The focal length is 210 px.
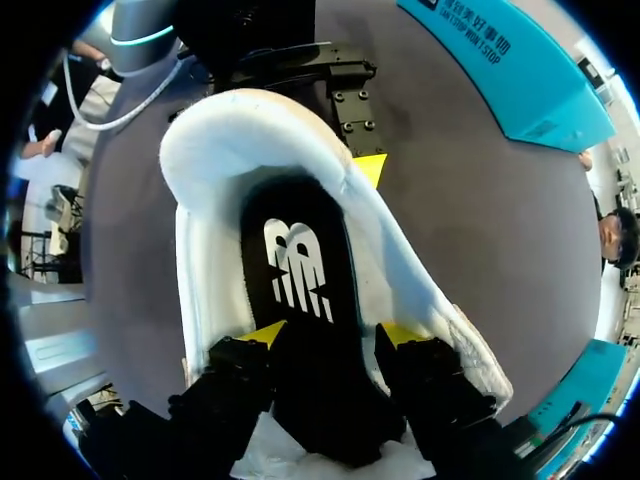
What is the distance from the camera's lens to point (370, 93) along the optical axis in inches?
6.27

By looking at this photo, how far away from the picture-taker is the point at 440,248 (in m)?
0.150

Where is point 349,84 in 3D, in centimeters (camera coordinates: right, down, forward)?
(0.9, -9.2, 9.4)

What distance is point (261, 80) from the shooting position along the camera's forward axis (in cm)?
8.5

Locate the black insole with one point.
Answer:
(295,271)

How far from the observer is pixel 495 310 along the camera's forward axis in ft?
0.482

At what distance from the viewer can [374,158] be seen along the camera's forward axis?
10.0cm

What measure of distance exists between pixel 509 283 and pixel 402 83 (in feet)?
0.743

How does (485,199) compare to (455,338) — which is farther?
(485,199)

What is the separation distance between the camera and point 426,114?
15.8 centimetres

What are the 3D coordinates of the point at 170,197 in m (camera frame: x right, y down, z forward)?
(-0.155, -0.046, 0.151)

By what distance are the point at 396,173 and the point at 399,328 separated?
0.116 metres

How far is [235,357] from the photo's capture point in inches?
2.67

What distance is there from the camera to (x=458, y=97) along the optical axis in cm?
16.1

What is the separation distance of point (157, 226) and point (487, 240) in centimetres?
30.6

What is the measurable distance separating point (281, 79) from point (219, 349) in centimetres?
14.2

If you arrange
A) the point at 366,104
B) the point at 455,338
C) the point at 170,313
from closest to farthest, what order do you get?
1. the point at 455,338
2. the point at 366,104
3. the point at 170,313
